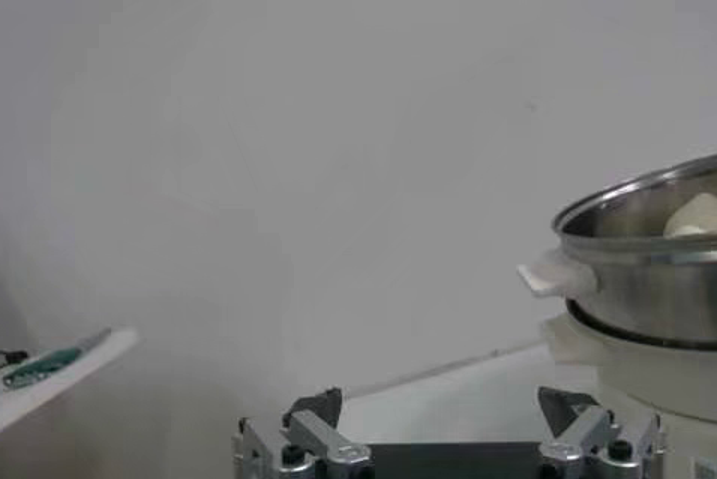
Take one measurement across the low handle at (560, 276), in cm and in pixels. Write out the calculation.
Physical size ~ 4.4 cm
Endpoints: (531, 291), (586, 264)
Size in pixels = sqrt((586 - 531)**2 + (291 - 264)**2) = 61 px
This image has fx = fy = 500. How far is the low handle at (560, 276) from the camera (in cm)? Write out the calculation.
Distance = focal length * physical size / size in pixels = 500 * 4.4 / 61 = 36.1 cm
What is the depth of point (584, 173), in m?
0.677
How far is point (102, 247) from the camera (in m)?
0.716
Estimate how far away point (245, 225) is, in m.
0.706
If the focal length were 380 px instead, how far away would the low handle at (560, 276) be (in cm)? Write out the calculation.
Distance = focal length * physical size / size in pixels = 380 * 4.4 / 61 = 27.4 cm
